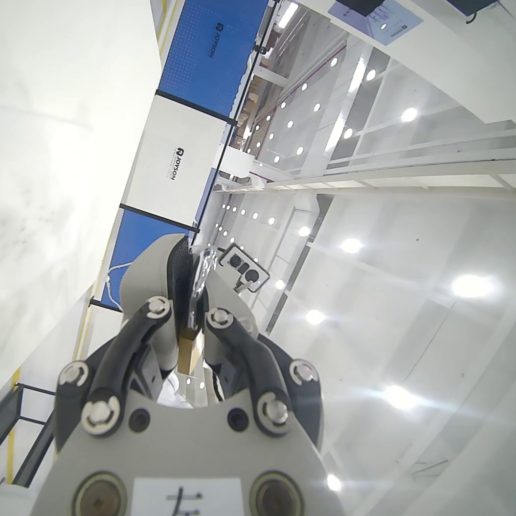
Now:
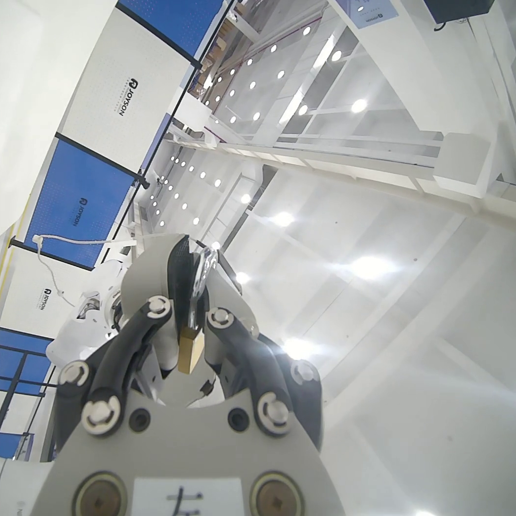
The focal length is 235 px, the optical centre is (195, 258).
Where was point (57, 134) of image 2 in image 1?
[122, 205]
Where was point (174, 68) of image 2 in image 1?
[213, 130]
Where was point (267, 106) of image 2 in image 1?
[309, 139]
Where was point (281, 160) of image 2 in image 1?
[335, 186]
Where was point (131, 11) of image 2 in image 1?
[169, 94]
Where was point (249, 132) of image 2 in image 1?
[295, 167]
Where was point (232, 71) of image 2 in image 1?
[267, 117]
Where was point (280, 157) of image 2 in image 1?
[333, 183]
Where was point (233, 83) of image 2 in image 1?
[271, 127]
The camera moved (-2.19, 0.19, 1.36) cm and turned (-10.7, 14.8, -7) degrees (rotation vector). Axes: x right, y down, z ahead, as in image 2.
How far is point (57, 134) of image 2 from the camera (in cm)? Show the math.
Match in image 1: (122, 205)
Lens distortion: small
With the camera's turn undone = (122, 205) rotated by (10.7, -14.8, 7) degrees = (51, 131)
Parallax in x = 51 - 57 = -6 px, too small to triangulate
Depth: about 257.4 cm
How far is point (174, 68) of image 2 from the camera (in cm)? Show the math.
Match in image 1: (213, 130)
Lens distortion: too large to triangulate
Depth: about 246.6 cm
